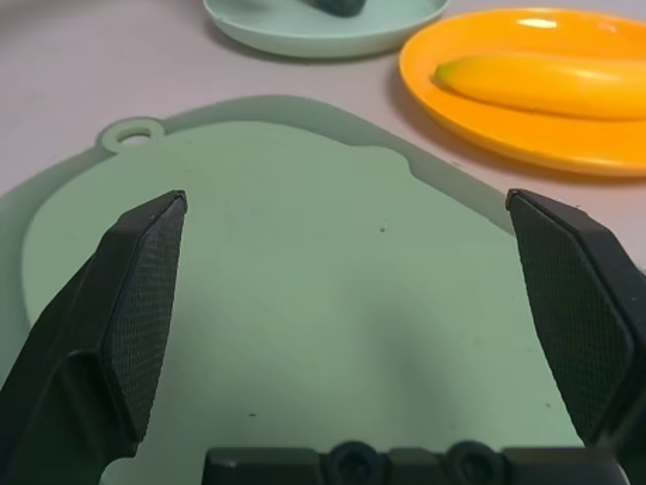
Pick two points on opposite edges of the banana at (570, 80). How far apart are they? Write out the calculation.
Actual span ≈ 3.3 cm
Opposite edges: (570, 57), (571, 115)
Apparent span = √((571 - 570)² + (115 - 57)²) = 58 px
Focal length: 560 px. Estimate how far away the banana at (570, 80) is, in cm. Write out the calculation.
Depth = focal length × actual span / apparent span = 560 × 3.3 / 58 = 31.9 cm
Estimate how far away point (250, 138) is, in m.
0.318
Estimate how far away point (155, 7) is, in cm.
49.9
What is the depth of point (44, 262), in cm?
24.1
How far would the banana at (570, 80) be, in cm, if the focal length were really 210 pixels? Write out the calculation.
Depth = focal length × actual span / apparent span = 210 × 3.3 / 58 = 11.9 cm
